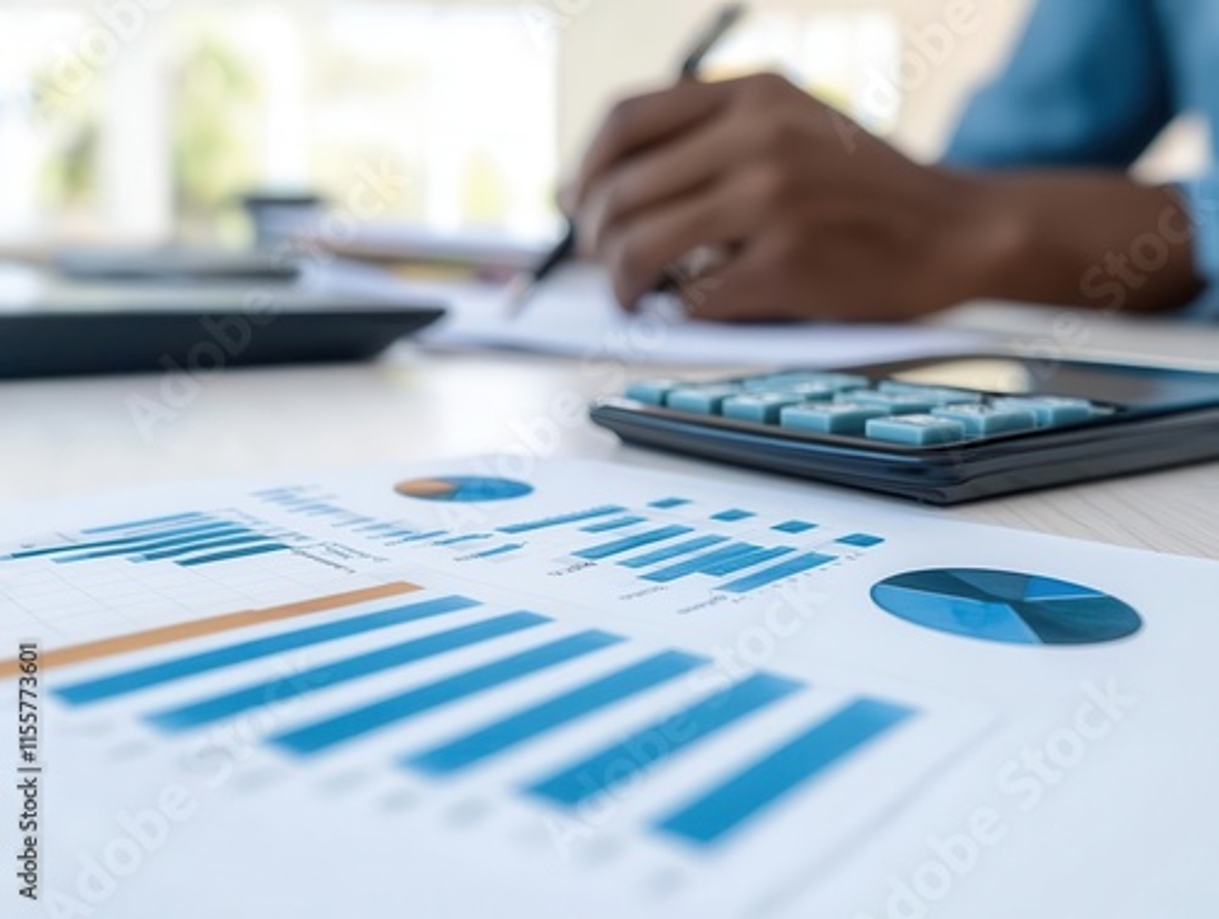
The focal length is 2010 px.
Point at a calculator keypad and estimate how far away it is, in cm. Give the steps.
Position in the image: (866, 408)
Edges: (627, 393), (1110, 413)
Apparent size = sqrt((1110 - 627)^2 + (413 - 393)^2) = 483 px
True size: about 8.1 cm
Distance from the camera = focal length * true size / apparent size = 2010 * 8.1 / 483 = 33.7 cm
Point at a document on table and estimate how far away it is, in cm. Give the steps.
Position in the image: (661, 330)
Edges: (344, 276), (993, 344)
Apparent size = sqrt((993 - 344)^2 + (344 - 276)^2) = 653 px
True size: about 18.4 cm
Distance from the camera = focal length * true size / apparent size = 2010 * 18.4 / 653 = 56.6 cm
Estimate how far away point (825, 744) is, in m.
0.212
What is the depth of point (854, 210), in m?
0.638
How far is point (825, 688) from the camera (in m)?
0.225
